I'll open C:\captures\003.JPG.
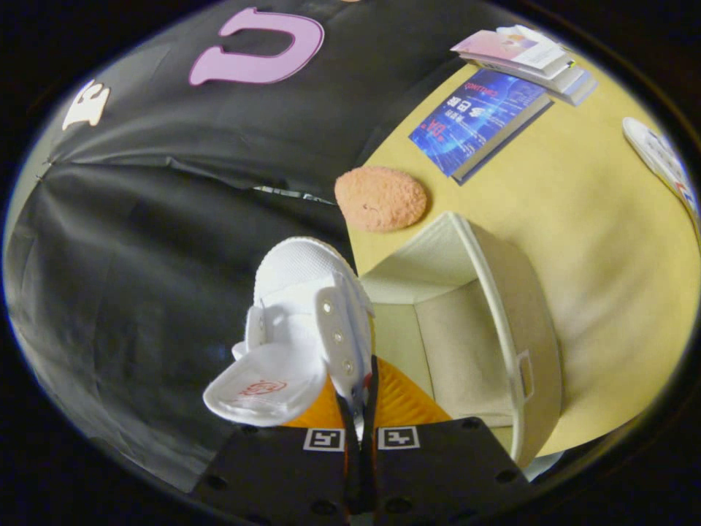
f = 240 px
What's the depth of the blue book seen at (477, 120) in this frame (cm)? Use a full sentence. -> The blue book seen at (477, 120) sits 26.5 cm from the camera.
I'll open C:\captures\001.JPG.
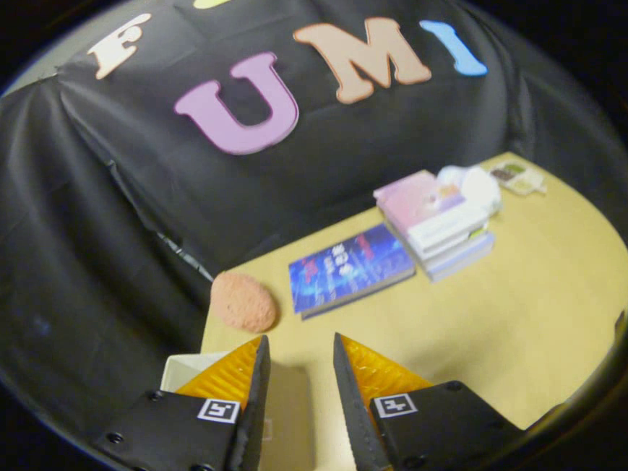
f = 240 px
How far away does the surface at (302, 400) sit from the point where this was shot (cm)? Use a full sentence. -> Seen from the camera, the surface at (302, 400) lies at a depth of 29.3 cm.
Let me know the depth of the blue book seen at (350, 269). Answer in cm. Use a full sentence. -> The blue book seen at (350, 269) lies at roughly 47.5 cm from the camera.
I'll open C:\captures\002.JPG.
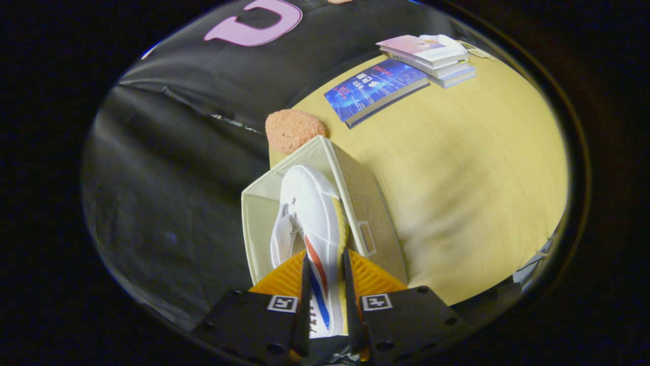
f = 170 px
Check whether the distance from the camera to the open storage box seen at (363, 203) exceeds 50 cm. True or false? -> false
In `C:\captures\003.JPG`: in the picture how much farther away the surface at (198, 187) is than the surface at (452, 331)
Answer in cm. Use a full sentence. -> From the camera, the surface at (198, 187) is more distant than the surface at (452, 331) by 25.6 cm.
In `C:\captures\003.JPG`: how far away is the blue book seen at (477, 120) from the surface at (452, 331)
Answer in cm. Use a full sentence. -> The actual distance between the surface at (452, 331) and the blue book seen at (477, 120) is close to 36.8 cm.
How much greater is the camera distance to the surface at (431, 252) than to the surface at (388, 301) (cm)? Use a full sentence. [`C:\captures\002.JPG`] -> The front-to-back separation from the surface at (388, 301) back to the surface at (431, 252) is 17.6 cm.
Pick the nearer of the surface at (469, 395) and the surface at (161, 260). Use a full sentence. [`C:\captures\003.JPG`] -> In the depth comparison of the surface at (469, 395) and the surface at (161, 260), the closer one is the surface at (469, 395).
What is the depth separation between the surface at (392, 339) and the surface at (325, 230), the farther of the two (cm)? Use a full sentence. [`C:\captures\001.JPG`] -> Relative to the camera, the surface at (325, 230) is deeper than the surface at (392, 339) by 34.1 cm.
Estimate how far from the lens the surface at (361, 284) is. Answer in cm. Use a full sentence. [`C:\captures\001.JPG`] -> Seen from the camera, the surface at (361, 284) lies at a depth of 43.1 cm.
